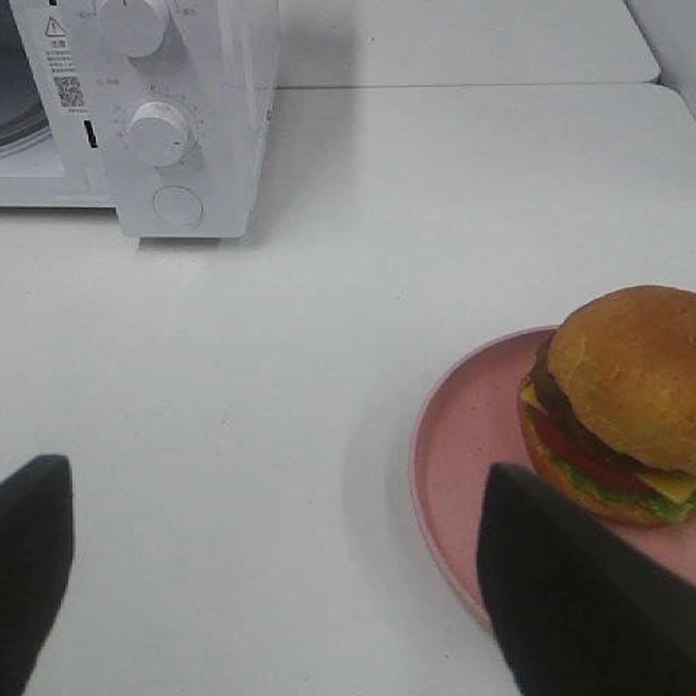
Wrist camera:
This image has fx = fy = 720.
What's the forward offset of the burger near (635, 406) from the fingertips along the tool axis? 180 millimeters
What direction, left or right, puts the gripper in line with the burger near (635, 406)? Right
